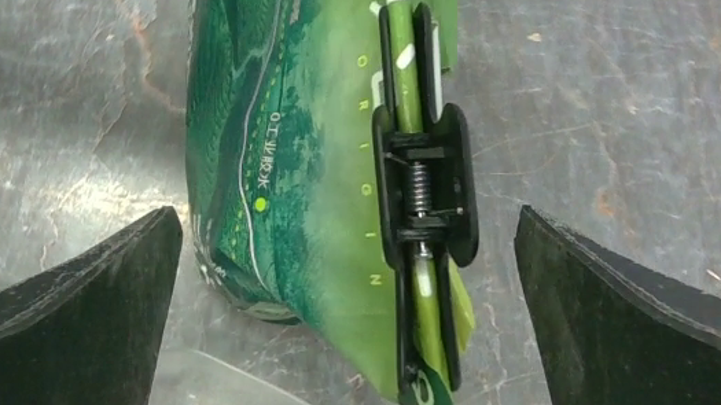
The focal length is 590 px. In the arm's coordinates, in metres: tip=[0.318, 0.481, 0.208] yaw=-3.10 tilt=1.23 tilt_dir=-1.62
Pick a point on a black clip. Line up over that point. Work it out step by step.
Black clip: pixel (423, 191)
Spot straight below the gripper: (316, 249)
Error right in the image ≈ 0.015 m
Error up in the image ≈ 0.005 m
Image right, in the arm's axes = (cos(yaw), sin(yaw)) = (cos(-3.10), sin(-3.10)) = (-0.999, -0.042)
Image up, in the arm's axes = (-sin(yaw), cos(yaw)) = (0.042, -0.999)
Move = error right × image right + error up × image up = 0.015 × (-0.999, -0.042) + 0.005 × (0.042, -0.999) = (-0.015, -0.006) m
Goal = tip + move = (0.318, 0.481) + (-0.015, -0.006) = (0.303, 0.475) m
Distance to move = √((-0.015)² + (-0.006)²) = 0.016 m
Lined up before moving (within 0.02 m)? 0.016 < 0.02, so yes
